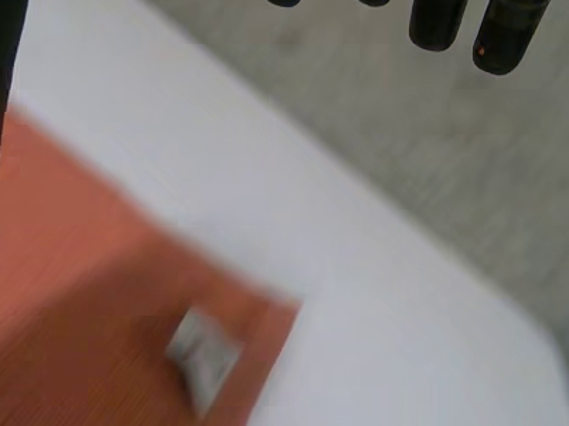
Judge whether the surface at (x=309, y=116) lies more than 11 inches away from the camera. Yes
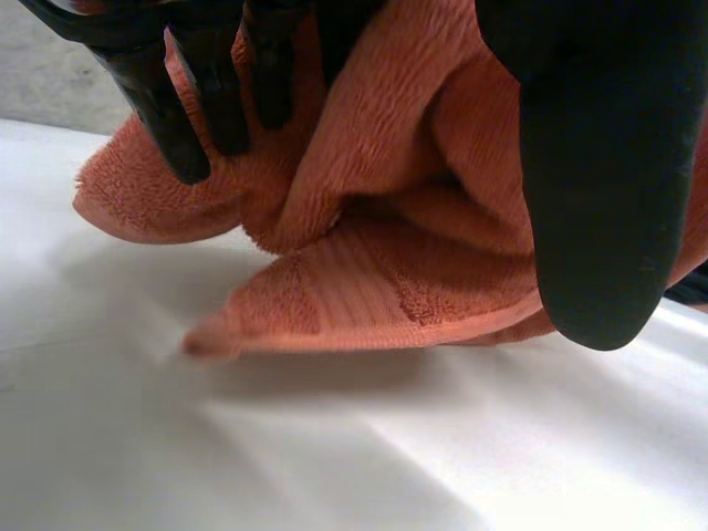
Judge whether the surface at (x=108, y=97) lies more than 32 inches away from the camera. No
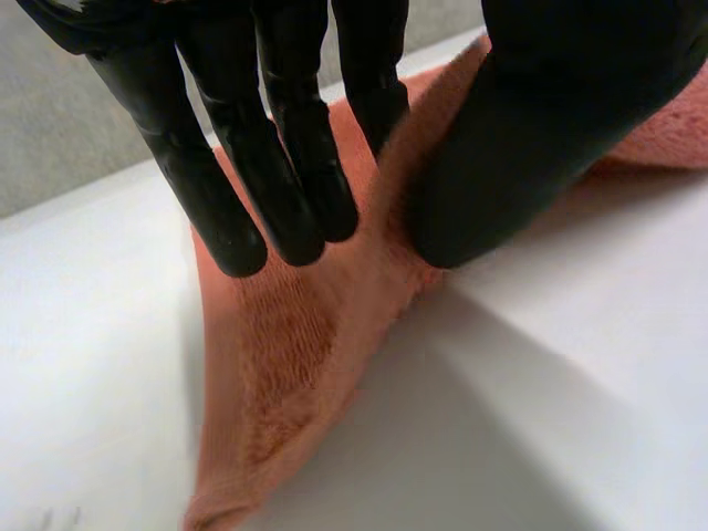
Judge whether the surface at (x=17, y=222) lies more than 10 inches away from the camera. Yes
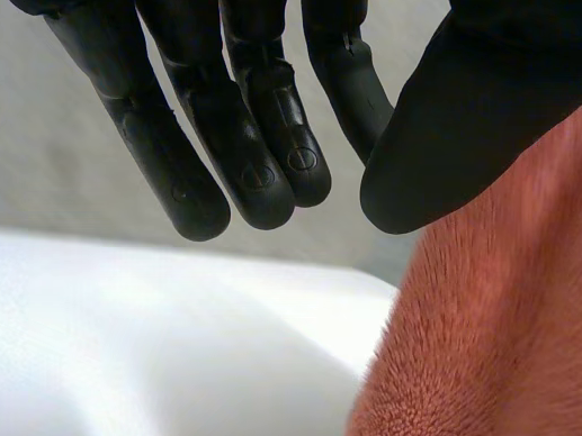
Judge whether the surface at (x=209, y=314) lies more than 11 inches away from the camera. Yes
